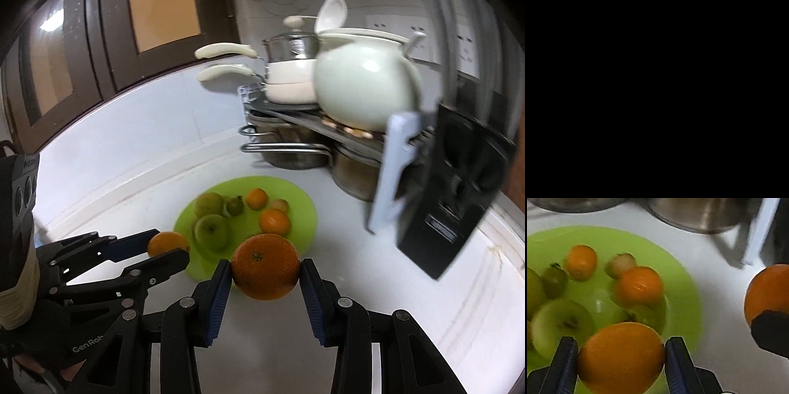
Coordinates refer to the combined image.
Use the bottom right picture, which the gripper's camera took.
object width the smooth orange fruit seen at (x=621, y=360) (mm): 37
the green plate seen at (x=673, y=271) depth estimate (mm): 298
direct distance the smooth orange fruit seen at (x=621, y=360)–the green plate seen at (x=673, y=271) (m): 0.200
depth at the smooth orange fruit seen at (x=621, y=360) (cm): 10.9
